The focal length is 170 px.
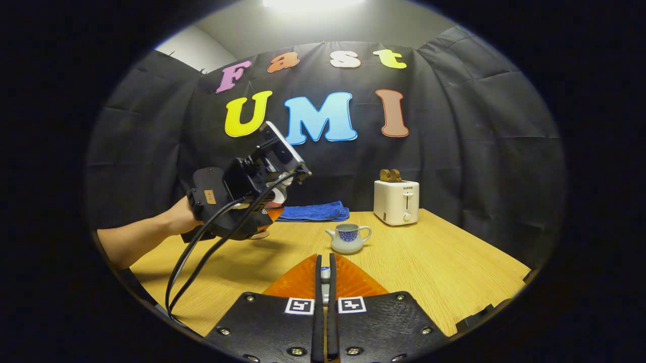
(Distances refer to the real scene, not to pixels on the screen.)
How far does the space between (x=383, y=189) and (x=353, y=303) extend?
1.748 ft

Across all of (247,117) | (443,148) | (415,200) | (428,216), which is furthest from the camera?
(247,117)

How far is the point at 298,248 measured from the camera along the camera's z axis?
39.3 centimetres

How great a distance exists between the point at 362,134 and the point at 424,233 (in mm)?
549

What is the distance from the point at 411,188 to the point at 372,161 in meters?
0.285

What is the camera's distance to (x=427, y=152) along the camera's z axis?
0.671m

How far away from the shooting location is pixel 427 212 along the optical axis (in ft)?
2.017

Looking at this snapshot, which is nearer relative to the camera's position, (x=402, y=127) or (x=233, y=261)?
(x=233, y=261)

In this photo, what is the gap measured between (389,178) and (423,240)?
0.966 feet

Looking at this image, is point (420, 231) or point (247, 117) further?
point (247, 117)

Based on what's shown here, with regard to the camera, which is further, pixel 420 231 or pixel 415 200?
pixel 415 200

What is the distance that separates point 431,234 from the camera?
1.271 ft

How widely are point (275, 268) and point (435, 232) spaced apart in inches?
18.33

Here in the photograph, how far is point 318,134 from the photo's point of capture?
2.372 ft

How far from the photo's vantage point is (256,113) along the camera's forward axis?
72.7 cm

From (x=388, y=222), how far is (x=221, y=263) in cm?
52.2

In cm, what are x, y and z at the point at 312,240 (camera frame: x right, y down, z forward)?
(-3.2, 18.1, 44.5)

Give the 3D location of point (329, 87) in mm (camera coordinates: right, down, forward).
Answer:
(31, -595, 710)

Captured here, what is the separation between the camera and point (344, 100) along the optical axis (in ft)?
2.311

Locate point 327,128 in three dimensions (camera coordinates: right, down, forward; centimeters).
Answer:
(1.8, -30.6, 72.0)

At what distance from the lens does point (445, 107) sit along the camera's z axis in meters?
0.583

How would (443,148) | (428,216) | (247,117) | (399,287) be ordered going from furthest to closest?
(247,117) → (443,148) → (428,216) → (399,287)

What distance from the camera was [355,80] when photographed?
0.693 metres
